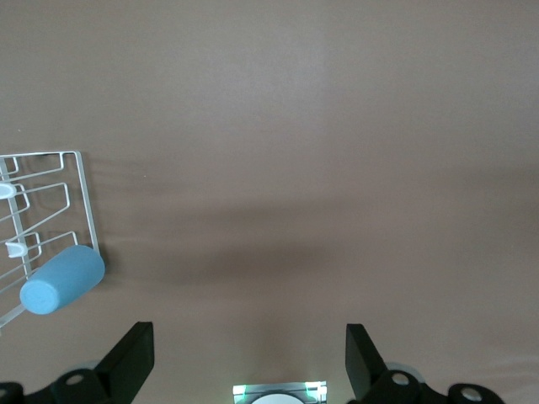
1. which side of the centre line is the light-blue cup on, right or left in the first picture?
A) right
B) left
B
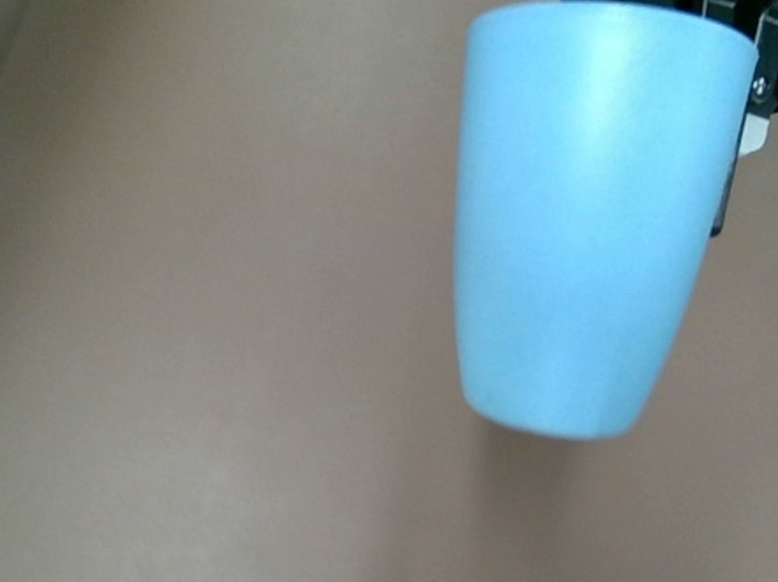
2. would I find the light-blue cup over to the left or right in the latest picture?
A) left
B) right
B
